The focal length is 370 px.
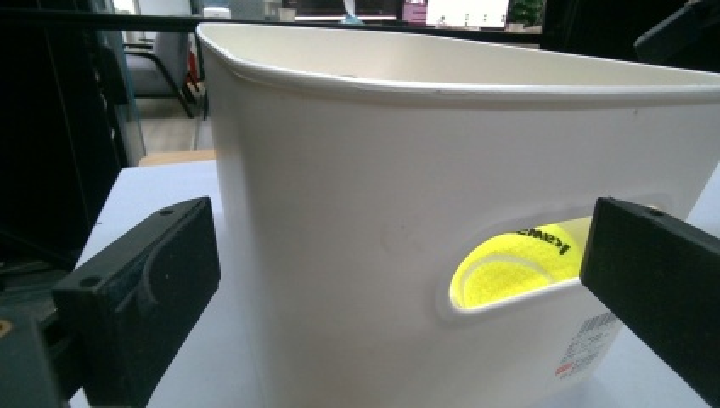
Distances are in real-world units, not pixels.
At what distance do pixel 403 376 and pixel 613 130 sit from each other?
9.8 cm

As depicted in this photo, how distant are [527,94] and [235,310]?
0.226 metres

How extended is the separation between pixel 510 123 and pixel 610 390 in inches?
7.41

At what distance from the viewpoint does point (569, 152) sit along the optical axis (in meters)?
0.100

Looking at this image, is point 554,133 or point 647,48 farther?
point 647,48

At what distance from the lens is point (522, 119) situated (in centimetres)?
8.7

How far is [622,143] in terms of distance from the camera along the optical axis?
10.7cm

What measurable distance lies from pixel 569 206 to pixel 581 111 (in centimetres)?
3.0

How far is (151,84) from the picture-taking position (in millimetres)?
2529

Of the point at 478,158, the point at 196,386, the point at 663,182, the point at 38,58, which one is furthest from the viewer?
the point at 38,58

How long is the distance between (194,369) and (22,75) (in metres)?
1.398

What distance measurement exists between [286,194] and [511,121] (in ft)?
0.185

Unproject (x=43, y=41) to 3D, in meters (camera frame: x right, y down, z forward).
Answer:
(-0.958, -0.492, 1.107)

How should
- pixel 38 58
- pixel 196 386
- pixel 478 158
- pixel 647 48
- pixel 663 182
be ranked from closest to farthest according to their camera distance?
1. pixel 478 158
2. pixel 663 182
3. pixel 196 386
4. pixel 647 48
5. pixel 38 58

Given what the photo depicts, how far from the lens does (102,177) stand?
4.413ft

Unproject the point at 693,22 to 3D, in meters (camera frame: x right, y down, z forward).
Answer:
(0.245, -0.133, 0.270)

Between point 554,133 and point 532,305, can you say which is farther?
point 532,305

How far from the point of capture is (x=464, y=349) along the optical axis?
0.129 meters

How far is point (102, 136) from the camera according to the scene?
1.291 metres

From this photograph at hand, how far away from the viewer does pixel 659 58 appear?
286 mm

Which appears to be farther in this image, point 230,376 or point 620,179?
point 230,376

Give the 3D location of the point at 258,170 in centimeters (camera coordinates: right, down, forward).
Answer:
(-2.5, -0.8, 9.2)

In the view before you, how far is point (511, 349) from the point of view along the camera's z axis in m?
0.145
